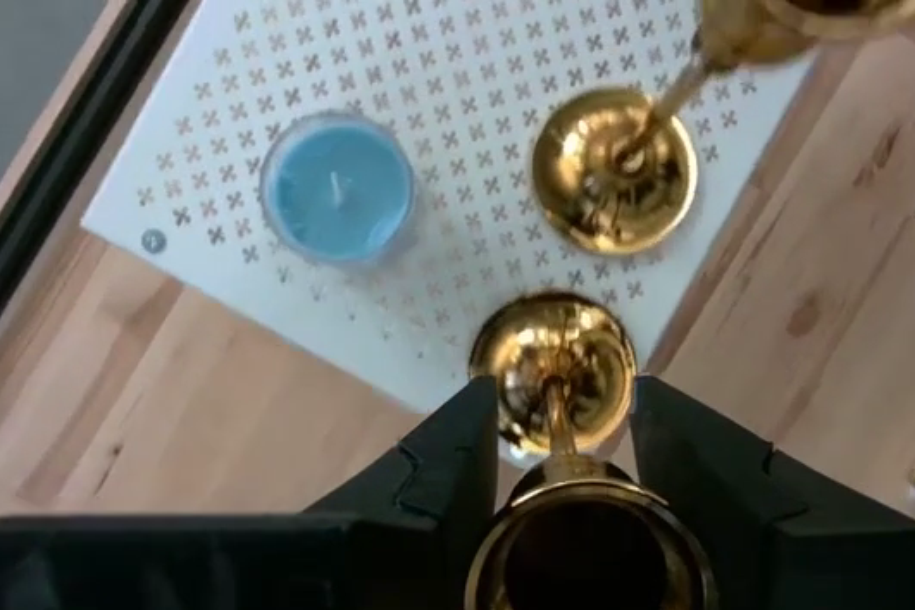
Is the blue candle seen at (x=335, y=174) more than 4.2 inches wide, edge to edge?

nope

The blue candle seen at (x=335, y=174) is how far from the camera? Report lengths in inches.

7.5

